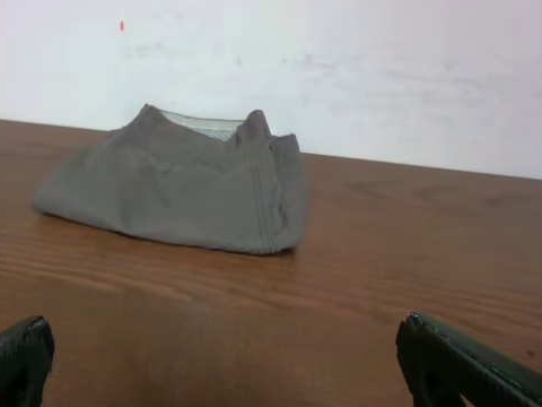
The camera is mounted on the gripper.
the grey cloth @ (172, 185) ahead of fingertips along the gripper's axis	0.337 meters
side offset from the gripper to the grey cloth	0.065 meters left
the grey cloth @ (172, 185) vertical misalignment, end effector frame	0.103 meters down
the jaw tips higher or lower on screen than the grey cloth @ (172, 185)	lower
